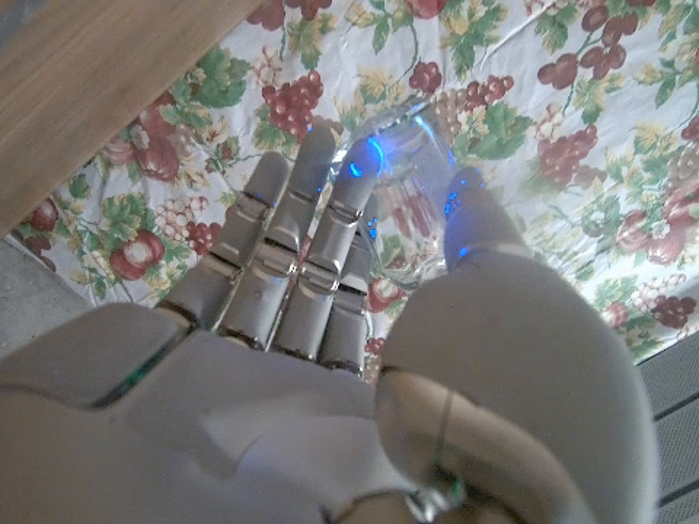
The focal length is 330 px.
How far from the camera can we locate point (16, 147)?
12.97 inches

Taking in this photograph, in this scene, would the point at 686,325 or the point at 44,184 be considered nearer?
the point at 44,184

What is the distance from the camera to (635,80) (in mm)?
498

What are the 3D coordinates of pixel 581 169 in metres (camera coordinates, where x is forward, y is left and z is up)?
(0.532, -0.362, 0.133)

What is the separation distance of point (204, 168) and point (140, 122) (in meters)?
0.104

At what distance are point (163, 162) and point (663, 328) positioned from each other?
893 millimetres

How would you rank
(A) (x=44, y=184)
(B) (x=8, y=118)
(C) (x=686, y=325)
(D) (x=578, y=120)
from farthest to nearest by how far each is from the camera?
(C) (x=686, y=325)
(D) (x=578, y=120)
(A) (x=44, y=184)
(B) (x=8, y=118)

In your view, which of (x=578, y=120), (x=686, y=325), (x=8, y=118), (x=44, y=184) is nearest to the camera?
(x=8, y=118)

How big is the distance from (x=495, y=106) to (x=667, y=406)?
1150mm

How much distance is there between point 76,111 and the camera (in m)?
0.348

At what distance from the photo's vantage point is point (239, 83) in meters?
0.468

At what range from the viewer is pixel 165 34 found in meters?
0.345

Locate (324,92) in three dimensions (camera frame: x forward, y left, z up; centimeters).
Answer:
(48.1, 3.8, 22.8)

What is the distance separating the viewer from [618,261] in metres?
0.582

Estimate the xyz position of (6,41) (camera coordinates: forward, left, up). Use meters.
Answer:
(0.223, 0.242, 0.143)

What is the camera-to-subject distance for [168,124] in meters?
0.478

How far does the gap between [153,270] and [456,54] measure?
0.563 m

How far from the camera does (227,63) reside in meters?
0.458

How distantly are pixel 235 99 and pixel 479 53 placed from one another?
35.5 centimetres

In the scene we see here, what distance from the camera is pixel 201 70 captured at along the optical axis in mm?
458

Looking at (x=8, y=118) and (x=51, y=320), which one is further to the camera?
(x=51, y=320)

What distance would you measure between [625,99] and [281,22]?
0.507m

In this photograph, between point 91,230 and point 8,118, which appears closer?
point 8,118
